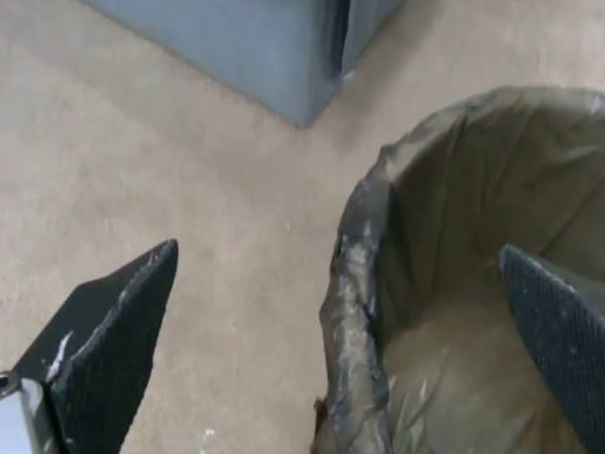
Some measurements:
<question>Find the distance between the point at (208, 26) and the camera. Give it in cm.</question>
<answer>52.8 cm.</answer>
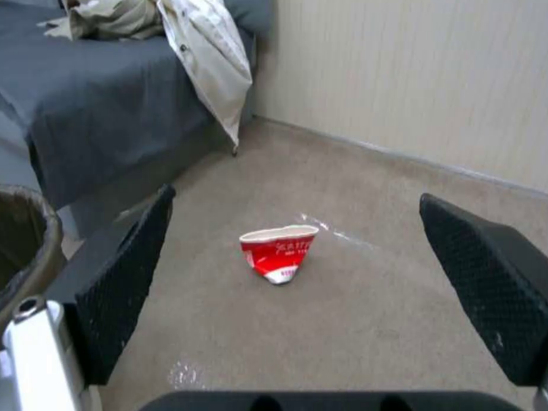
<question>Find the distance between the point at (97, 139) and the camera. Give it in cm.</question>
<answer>59.8 cm.</answer>
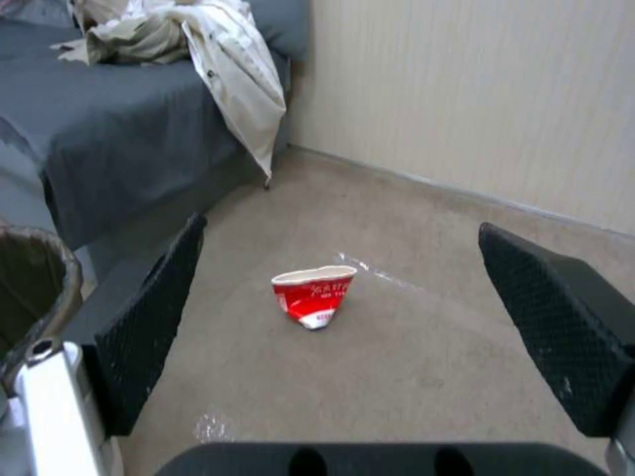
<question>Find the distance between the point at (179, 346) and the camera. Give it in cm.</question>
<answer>58.1 cm.</answer>
